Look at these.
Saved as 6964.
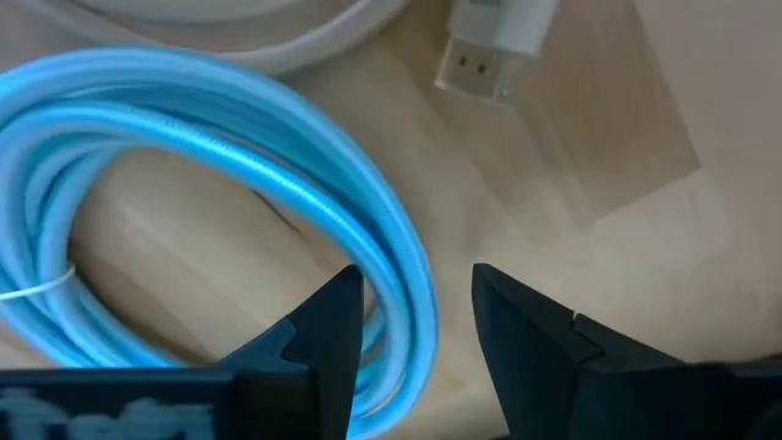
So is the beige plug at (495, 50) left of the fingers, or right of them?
Right
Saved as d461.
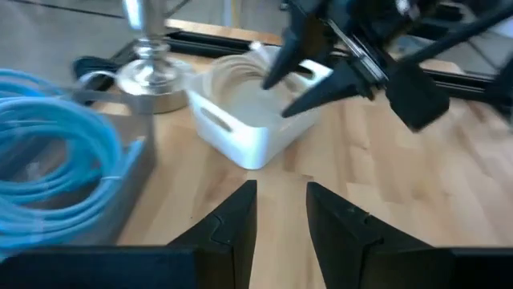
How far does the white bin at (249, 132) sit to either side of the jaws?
Left: 0.021 m
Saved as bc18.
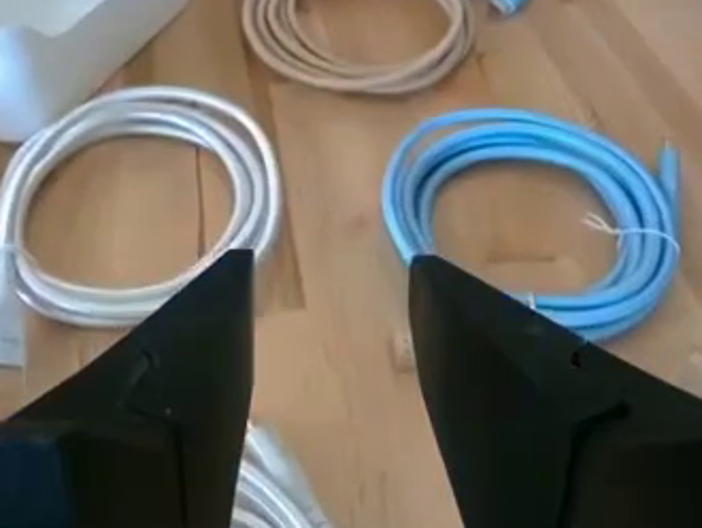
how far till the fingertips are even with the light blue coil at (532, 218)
0.215 m
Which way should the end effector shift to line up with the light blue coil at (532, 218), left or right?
Right
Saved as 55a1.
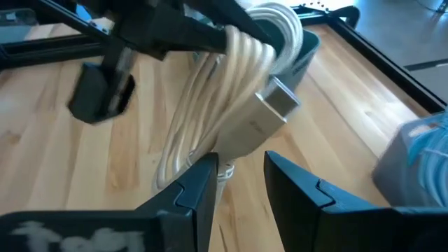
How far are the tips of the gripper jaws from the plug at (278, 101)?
0.035 m
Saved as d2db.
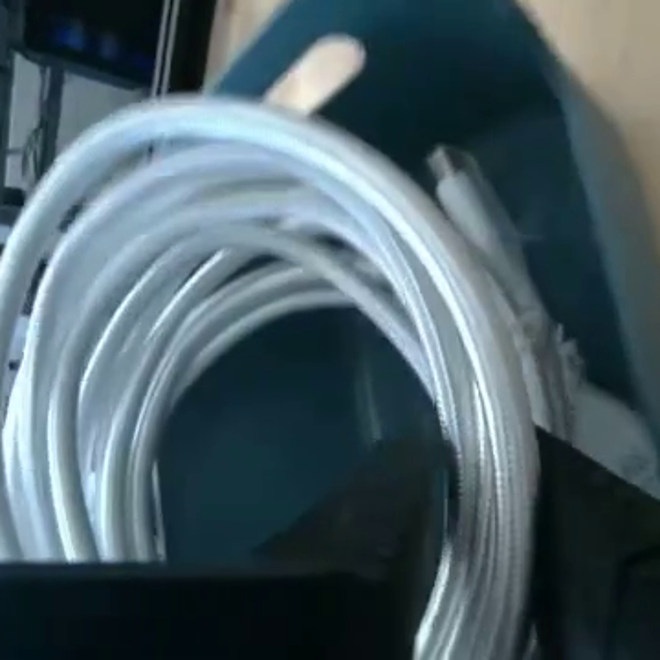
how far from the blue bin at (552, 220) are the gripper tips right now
0.090 m
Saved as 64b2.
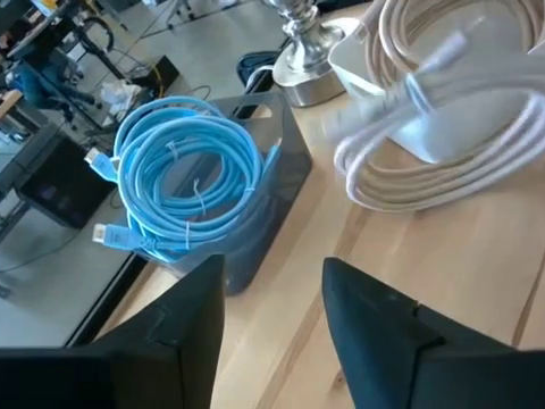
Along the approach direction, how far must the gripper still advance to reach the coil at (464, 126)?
0.183 m
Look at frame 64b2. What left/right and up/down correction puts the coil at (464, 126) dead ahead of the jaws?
Right: 0.158 m / up: 0.019 m
